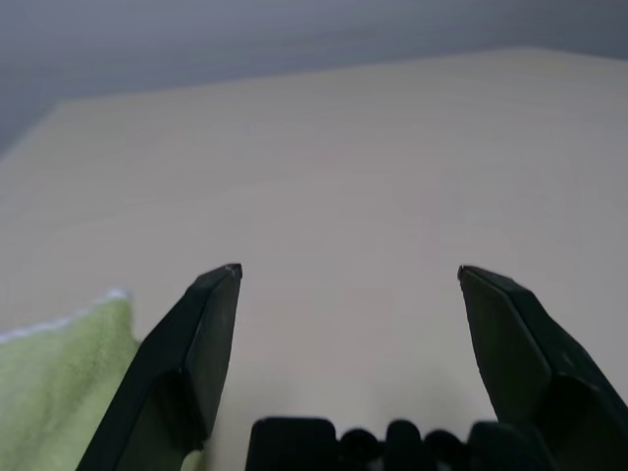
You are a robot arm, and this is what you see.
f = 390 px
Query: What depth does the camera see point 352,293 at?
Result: Approx. 11.1 in.
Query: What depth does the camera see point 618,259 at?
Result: Approx. 11.2 in.
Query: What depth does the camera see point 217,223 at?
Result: Approx. 15.4 in.
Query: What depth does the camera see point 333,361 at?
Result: Approx. 9.2 in.
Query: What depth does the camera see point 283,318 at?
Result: Approx. 10.6 in.
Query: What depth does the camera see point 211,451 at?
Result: Approx. 7.6 in.
